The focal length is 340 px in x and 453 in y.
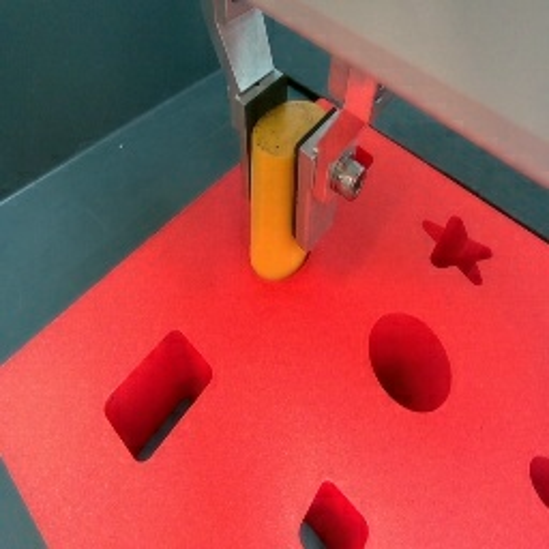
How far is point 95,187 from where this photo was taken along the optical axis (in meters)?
0.241

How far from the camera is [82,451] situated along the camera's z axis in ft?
0.364

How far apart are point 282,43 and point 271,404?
0.972 feet

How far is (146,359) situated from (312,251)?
0.084m

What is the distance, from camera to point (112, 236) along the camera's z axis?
22.1cm

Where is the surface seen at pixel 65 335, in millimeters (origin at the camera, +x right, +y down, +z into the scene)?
(-80, 18, 131)

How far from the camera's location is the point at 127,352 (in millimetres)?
130

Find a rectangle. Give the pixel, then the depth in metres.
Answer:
(159, 393), 0.149 metres

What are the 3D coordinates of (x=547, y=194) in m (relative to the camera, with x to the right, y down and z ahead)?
(0.209, -0.045, 0.248)

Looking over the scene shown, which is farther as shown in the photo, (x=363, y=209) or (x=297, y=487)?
(x=363, y=209)

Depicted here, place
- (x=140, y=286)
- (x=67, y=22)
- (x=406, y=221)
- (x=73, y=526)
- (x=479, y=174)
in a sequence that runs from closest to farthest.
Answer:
(x=73, y=526) → (x=140, y=286) → (x=406, y=221) → (x=67, y=22) → (x=479, y=174)

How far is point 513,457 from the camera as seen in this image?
12.4cm

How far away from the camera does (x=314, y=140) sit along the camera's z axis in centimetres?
11.5

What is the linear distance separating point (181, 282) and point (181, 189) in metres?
0.115

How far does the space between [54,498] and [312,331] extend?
100mm

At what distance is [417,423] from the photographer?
0.417 feet

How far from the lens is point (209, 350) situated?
0.134 m

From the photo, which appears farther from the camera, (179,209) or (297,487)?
(179,209)
